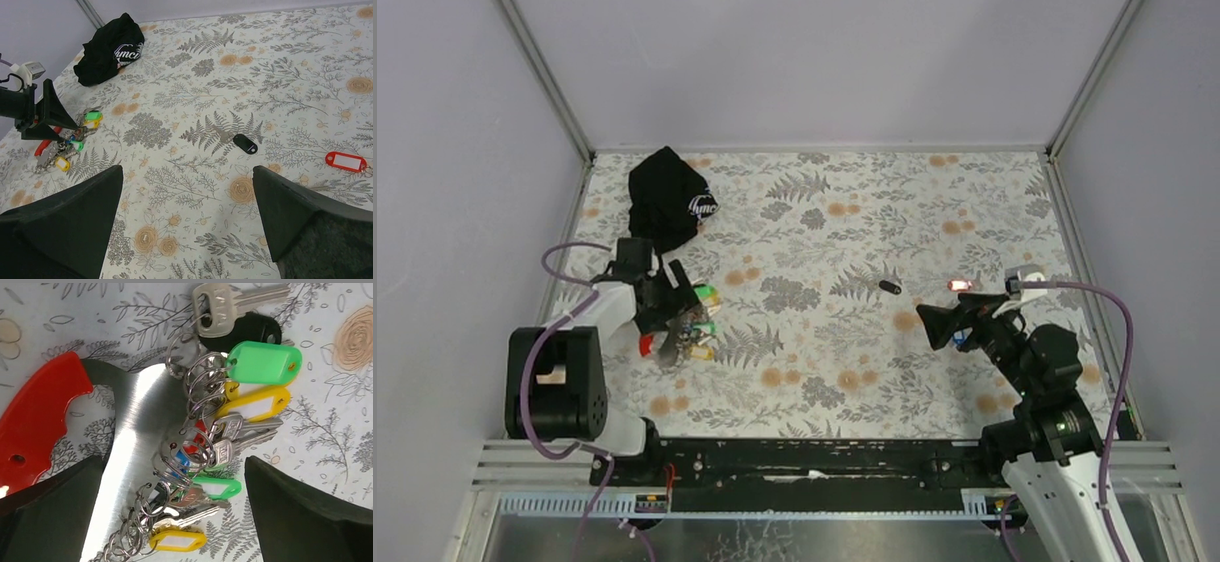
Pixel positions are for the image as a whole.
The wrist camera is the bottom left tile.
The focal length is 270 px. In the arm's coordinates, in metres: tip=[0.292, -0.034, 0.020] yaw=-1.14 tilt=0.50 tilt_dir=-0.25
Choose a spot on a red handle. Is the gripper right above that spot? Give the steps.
Red handle: at (30, 421)
Going straight down, the gripper lands at: (168, 452)
Gap right in the picture: about -0.064 m
Gap up in the picture: about 0.031 m
Picture right, in the arm's axes = (cos(yaw), sin(yaw)) = (cos(-1.14), sin(-1.14)) = (0.418, -0.909)
Picture up, in the arm's axes = (-sin(yaw), cos(yaw)) = (0.909, 0.418)
Move = gap right * picture right + gap up * picture up = -0.064 * (0.418, -0.909) + 0.031 * (0.909, 0.418) = (0.001, 0.071) m
Target = tip + move = (0.292, -0.034) + (0.001, 0.071) = (0.293, 0.037) m
Distance to move = sqrt(0.001^2 + 0.071^2) = 0.071 m
Lined up (within 0.02 m)? 0.071 >= 0.02, so no
